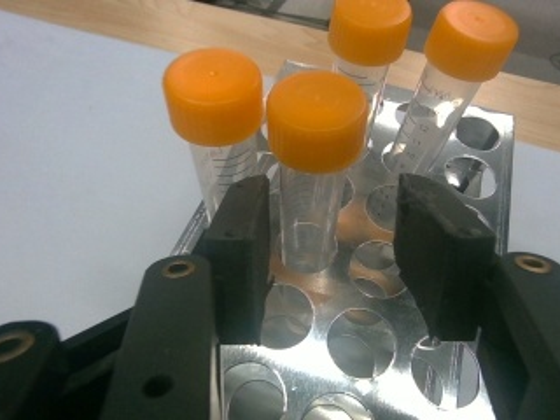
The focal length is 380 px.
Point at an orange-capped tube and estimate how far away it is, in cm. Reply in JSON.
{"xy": [317, 105], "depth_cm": 7.5}
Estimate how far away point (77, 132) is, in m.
0.241
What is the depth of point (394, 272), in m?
0.116
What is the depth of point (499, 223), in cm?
12.3
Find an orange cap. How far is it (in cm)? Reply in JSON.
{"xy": [212, 83], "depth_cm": 7.7}
